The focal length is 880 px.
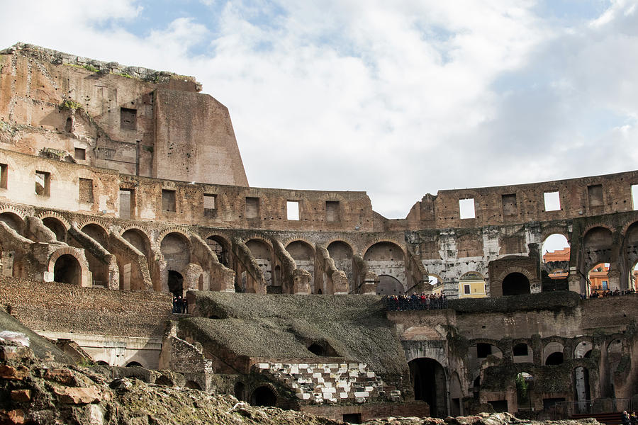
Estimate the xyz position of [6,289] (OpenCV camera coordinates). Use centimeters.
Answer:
(-1251, 308, 3509)

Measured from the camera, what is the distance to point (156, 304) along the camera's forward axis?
39.6 m

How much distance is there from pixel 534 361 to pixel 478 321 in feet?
13.8

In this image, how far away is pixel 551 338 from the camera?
4150cm

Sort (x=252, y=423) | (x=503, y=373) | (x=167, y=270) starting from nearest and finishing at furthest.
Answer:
(x=252, y=423) → (x=503, y=373) → (x=167, y=270)

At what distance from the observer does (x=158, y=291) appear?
1709 inches

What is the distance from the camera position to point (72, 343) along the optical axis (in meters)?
33.6

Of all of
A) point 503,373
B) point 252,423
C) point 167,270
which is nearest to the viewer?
point 252,423

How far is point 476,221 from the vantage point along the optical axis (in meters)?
53.2

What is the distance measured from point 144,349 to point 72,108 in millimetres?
20588

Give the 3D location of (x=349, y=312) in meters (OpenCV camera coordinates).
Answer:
(1.50, 5.01, 43.75)

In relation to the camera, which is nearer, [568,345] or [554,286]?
[568,345]

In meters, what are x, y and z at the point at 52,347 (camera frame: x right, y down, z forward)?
(-9.65, 4.88, 31.67)

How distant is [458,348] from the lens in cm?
4144

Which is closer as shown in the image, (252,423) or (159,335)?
(252,423)

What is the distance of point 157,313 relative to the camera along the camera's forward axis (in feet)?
129

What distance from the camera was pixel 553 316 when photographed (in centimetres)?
4394

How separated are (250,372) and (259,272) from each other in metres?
11.7

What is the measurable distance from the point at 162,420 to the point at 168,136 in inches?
1520

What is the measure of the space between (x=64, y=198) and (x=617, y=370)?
28.0m

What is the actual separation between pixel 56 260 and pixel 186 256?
8786 mm

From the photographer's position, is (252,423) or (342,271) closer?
(252,423)

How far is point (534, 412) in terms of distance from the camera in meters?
36.0
